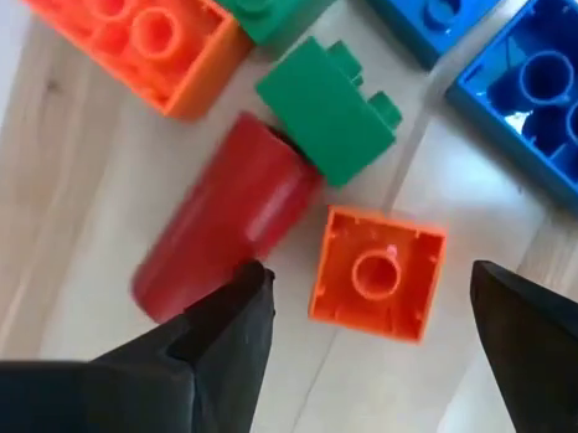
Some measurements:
Question: Teleop check: in the wrist view, should I jog up or down to line up with the small green block seen at x=340, y=127, and how far?
Answer: up: 0.041 meters

Question: Is the target, the red cylinder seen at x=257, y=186, left or right of where the fingers are?
Answer: left

Question: In this picture, how far from the camera is the small green block seen at x=340, y=127?
Answer: about 0.095 meters

Question: Vertically, in the gripper's view, how far is the red cylinder from the jaws' center line?
Answer: up: 0.026 meters

Question: Where does the small green block seen at x=340, y=127 sit laterally compared with the fingertips?
Answer: left: 0.009 meters

